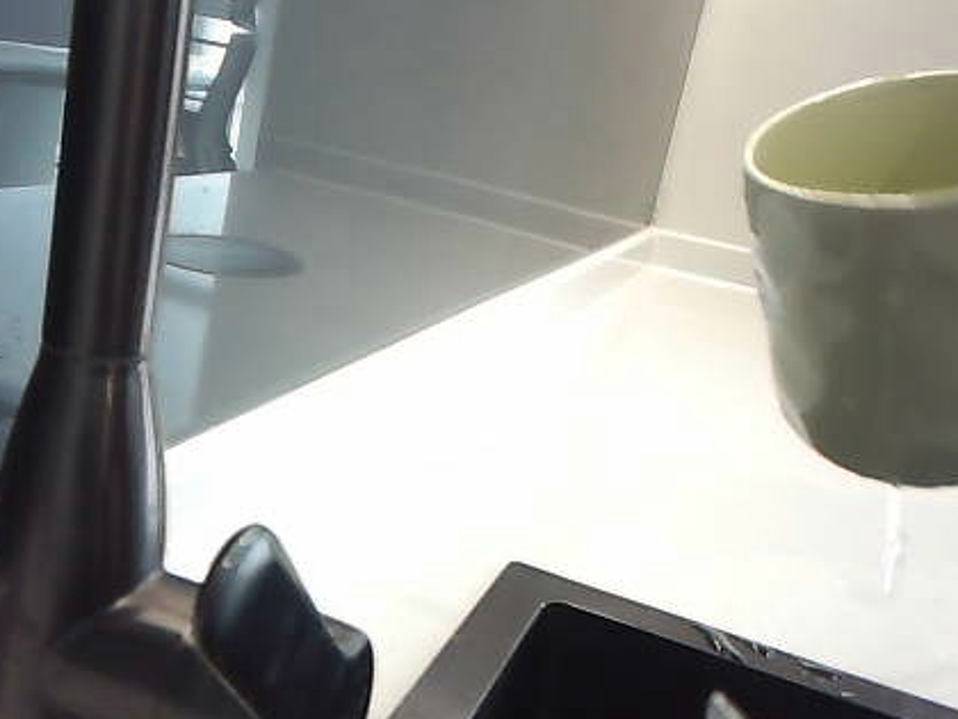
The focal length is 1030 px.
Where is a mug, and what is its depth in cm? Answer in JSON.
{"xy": [936, 277], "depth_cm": 26.4}
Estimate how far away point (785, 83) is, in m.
1.28
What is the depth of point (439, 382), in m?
0.68
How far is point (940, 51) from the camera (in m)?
1.21
